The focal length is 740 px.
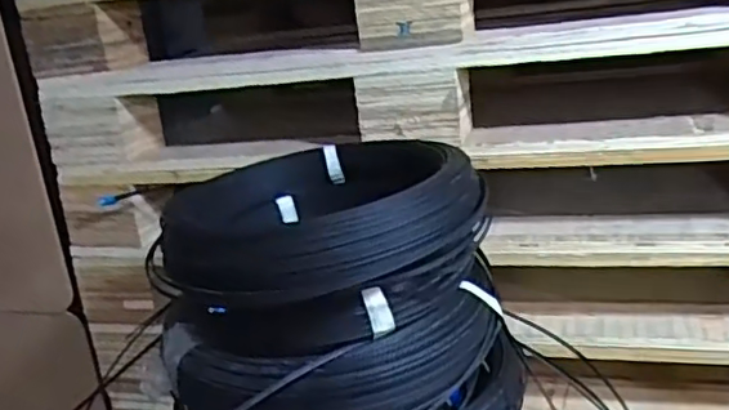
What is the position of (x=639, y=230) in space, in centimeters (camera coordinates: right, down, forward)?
(32.7, 3.0, 88.3)

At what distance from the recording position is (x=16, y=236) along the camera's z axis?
1.957m

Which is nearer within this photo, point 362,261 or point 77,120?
point 362,261

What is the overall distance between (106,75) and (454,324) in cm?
62.9

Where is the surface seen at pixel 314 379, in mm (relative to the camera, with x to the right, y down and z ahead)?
(-41, 143, 610)

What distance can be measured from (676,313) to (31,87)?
930 millimetres

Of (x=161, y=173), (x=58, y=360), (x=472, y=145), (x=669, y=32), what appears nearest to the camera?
(x=669, y=32)

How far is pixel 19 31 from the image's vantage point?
105.3 centimetres

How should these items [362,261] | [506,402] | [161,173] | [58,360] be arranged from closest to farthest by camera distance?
[362,261] < [506,402] < [161,173] < [58,360]

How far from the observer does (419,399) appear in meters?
0.646

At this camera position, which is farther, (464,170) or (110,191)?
(110,191)

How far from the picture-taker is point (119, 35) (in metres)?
1.046

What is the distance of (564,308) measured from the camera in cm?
96.7

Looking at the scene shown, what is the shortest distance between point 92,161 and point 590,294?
2.334 ft

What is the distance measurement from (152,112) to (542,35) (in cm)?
57.8

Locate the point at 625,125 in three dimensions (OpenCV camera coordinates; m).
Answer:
(0.305, -0.093, 0.867)

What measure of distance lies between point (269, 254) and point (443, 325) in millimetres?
169

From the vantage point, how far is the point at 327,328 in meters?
0.791

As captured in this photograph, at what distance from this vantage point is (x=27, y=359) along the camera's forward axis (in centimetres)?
191.9

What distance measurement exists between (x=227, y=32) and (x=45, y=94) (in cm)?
57.9

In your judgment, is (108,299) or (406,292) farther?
(108,299)

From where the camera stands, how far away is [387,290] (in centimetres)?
63.6

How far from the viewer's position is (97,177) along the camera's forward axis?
3.419ft
